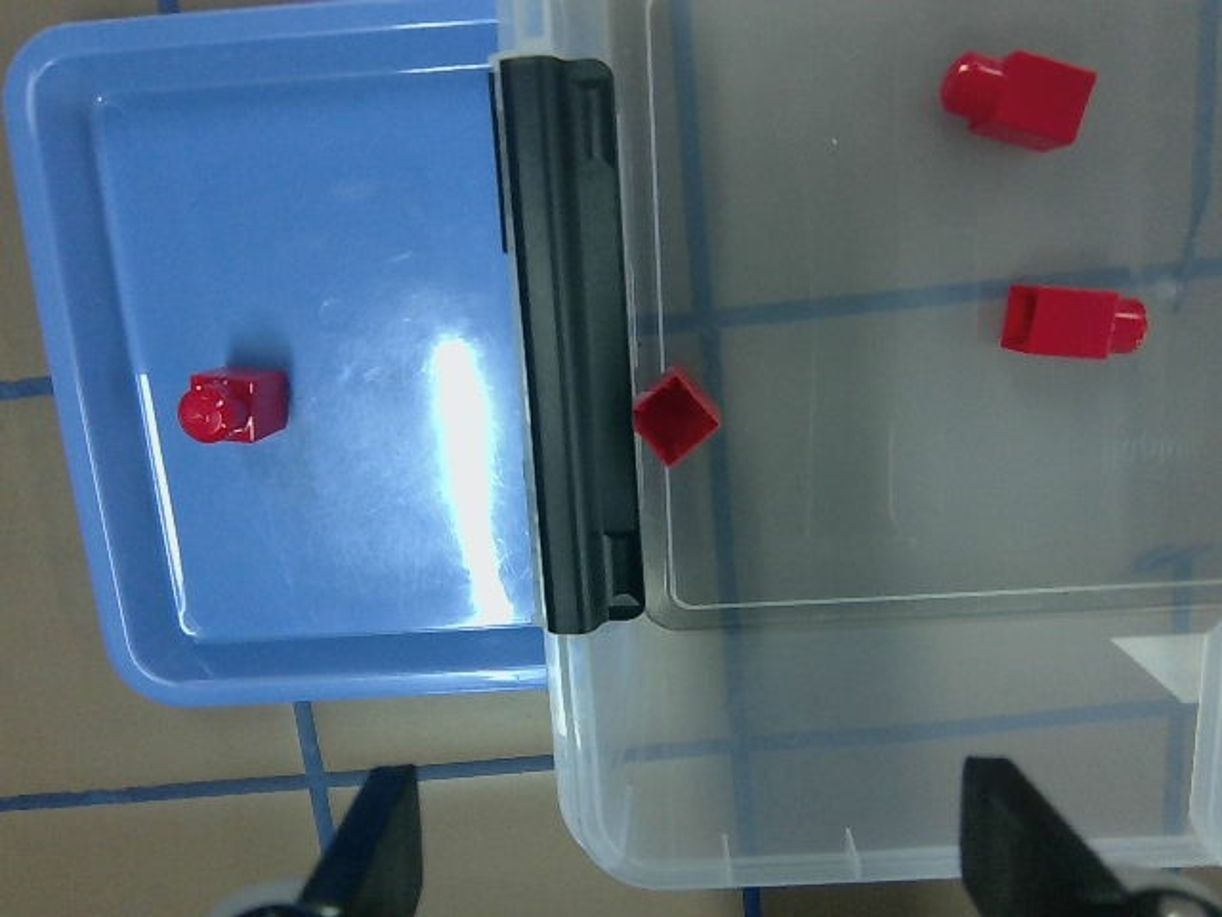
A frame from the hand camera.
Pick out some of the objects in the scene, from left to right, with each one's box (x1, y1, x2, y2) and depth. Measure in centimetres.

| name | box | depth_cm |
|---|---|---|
| blue plastic tray | [6, 0, 546, 705] | 42.7 |
| red toy block | [178, 369, 288, 443] | 40.8 |
| black plastic bar | [495, 57, 645, 634] | 25.5 |
| clear plastic bin | [502, 0, 1222, 888] | 45.6 |
| red toy block | [634, 367, 720, 466] | 39.0 |
| red toy block | [941, 50, 1096, 151] | 38.0 |
| red toy block | [1001, 285, 1148, 359] | 39.7 |

